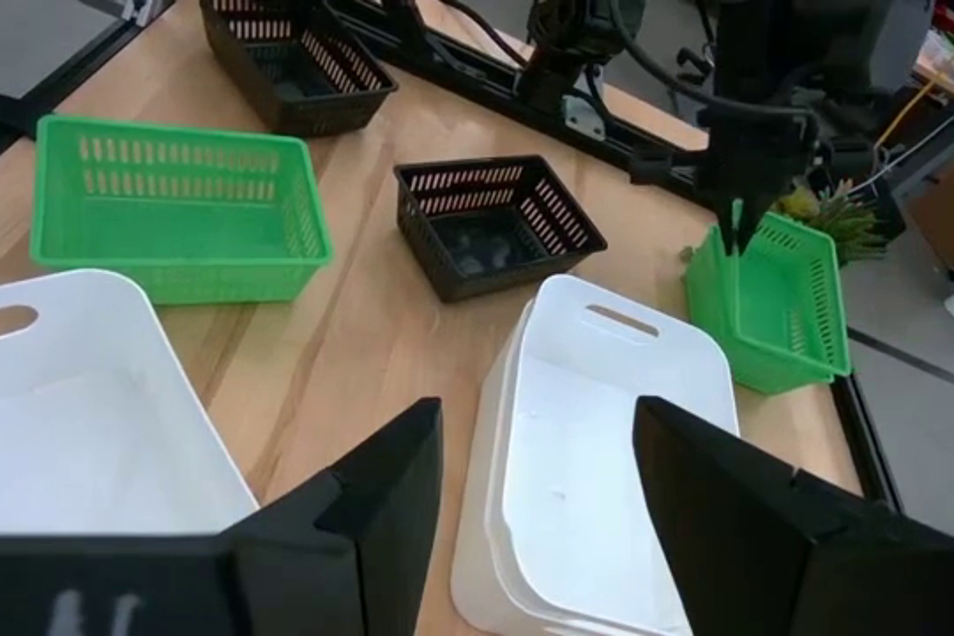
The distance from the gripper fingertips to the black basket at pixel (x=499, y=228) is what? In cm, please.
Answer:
~41.1 cm
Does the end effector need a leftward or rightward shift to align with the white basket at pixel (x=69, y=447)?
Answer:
Left
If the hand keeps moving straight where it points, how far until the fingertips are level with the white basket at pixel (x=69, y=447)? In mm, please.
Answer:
~150 mm
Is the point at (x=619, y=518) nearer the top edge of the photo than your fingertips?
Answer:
No
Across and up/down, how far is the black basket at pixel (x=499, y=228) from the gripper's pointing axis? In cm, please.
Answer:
Right: 0.3 cm, down: 4.5 cm
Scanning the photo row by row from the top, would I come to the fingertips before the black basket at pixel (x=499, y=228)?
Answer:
No
